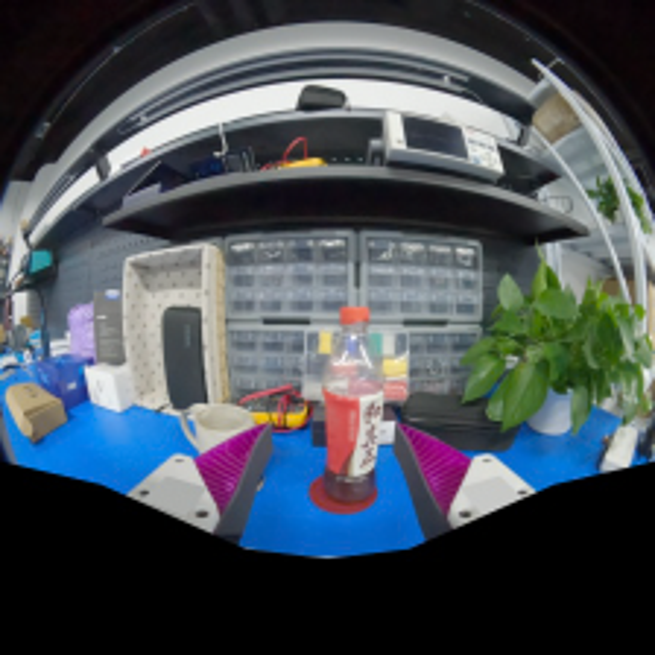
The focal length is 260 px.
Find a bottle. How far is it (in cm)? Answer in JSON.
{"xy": [352, 396], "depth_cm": 22.0}
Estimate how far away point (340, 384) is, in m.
0.225
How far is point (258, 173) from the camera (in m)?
0.356
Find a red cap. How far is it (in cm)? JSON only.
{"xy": [355, 311], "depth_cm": 22.9}
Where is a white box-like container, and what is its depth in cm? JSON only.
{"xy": [118, 381], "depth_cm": 41.4}
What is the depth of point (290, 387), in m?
0.505
